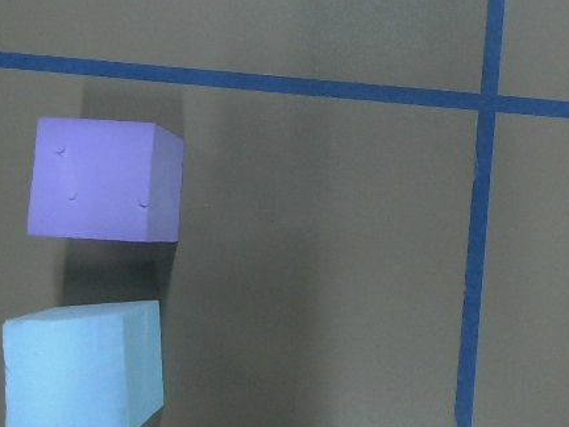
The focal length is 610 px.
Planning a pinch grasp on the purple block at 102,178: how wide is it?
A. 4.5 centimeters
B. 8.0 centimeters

B. 8.0 centimeters

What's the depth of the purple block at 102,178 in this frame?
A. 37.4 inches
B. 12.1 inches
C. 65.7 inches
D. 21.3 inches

B. 12.1 inches

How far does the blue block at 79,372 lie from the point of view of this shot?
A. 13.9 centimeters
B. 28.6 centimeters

B. 28.6 centimeters

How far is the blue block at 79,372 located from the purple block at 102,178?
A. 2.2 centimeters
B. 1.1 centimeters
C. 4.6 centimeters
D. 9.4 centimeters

D. 9.4 centimeters

